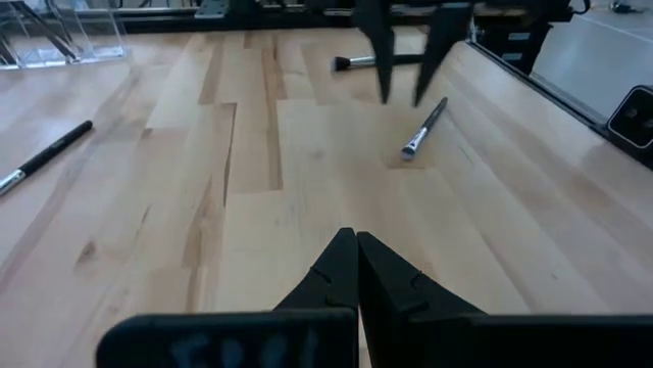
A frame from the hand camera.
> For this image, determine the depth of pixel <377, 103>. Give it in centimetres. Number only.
36.9
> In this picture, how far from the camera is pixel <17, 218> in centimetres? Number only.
22.7
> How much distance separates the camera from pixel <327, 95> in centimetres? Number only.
37.9
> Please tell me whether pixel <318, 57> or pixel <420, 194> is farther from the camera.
pixel <318, 57>
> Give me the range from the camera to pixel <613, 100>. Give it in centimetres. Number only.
224.1
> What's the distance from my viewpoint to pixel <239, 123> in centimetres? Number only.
32.9
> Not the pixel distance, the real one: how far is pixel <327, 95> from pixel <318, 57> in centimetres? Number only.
12.4
